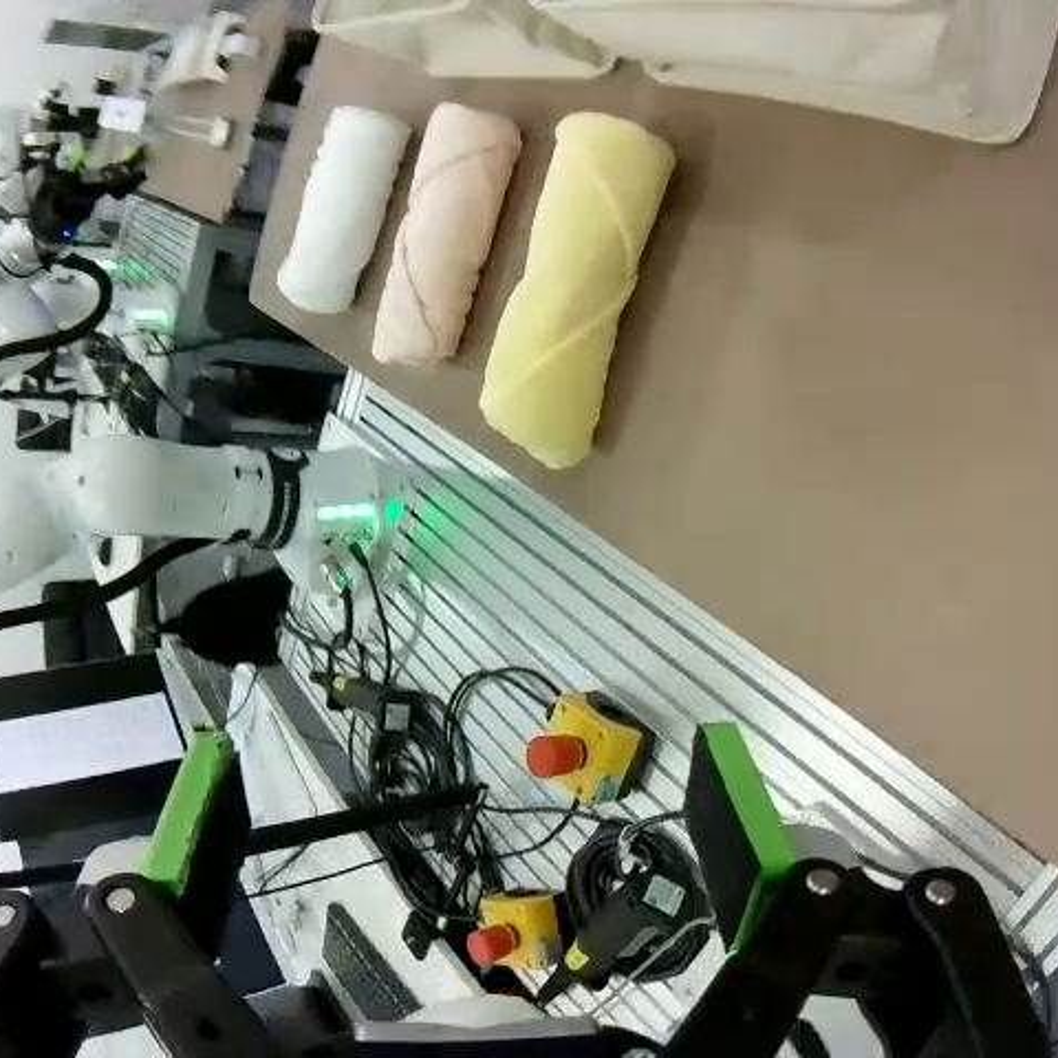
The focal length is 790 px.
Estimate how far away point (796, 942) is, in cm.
8.3
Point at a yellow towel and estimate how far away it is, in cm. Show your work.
Pixel: (580, 287)
Opposite edges: (522, 275), (626, 305)
Size in pixels = √((626 - 522)² + (305 - 275)²) = 108 px
Physical size ≈ 6.8 cm
Depth = focal length · physical size / size in pixels = 790 · 6.8 / 108 = 49.7 cm
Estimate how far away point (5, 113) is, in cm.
136.2
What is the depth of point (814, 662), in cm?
40.6
